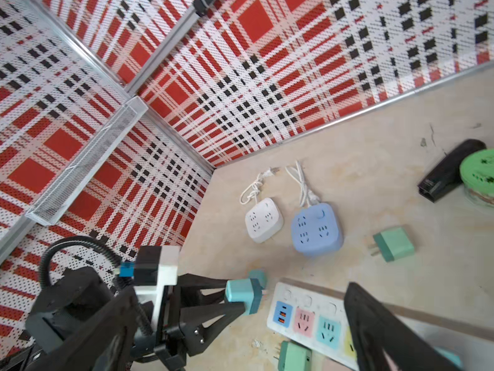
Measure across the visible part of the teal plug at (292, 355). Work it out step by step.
Actual span ≈ 5.1 cm
Edges: (279, 355), (311, 356)
Span in the image = √((311 − 279)² + (356 − 355)²) = 32 px
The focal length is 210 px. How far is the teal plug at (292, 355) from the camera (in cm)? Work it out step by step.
Distance from the camera = focal length × actual span ÷ span in the image = 210 × 5.1 ÷ 32 = 33.5 cm
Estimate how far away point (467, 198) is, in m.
0.33
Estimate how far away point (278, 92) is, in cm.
67.4
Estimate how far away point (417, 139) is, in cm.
44.2
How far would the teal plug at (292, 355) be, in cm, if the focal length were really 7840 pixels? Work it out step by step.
Distance from the camera = focal length × actual span ÷ span in the image = 7840 × 5.1 ÷ 32 = 1249.5 cm
